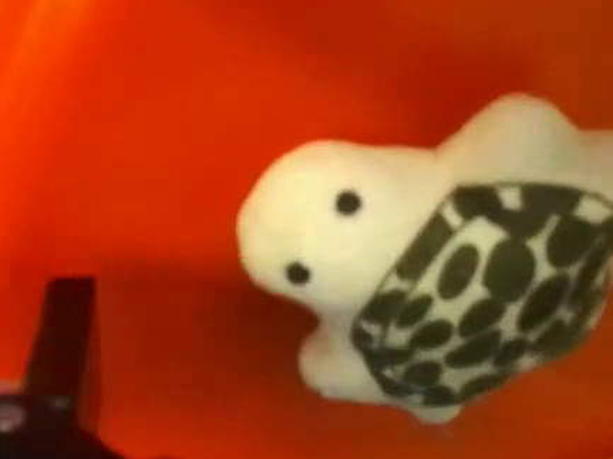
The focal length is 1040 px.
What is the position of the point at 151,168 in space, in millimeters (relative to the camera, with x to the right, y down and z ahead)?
(-25, -10, 163)

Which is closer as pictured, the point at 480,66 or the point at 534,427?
the point at 480,66

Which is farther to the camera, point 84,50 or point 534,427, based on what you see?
point 534,427

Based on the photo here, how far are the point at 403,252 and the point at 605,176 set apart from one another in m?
0.038

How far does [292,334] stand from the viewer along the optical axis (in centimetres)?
19.2

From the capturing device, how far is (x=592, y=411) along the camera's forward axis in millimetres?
235

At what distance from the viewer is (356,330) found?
0.605ft

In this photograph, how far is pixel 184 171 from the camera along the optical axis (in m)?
0.166

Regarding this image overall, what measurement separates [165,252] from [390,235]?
0.122ft

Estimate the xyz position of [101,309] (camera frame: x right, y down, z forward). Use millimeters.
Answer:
(-35, 14, 175)

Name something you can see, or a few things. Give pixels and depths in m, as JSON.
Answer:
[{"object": "white plush toy", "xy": [340, 223], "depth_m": 0.172}]

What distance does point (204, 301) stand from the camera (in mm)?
181

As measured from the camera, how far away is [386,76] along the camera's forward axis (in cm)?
16.9

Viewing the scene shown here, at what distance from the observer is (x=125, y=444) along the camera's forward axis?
19.3cm

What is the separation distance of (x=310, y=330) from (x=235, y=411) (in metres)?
0.022

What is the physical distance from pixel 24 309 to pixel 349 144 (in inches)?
2.37

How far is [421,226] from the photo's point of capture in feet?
0.574
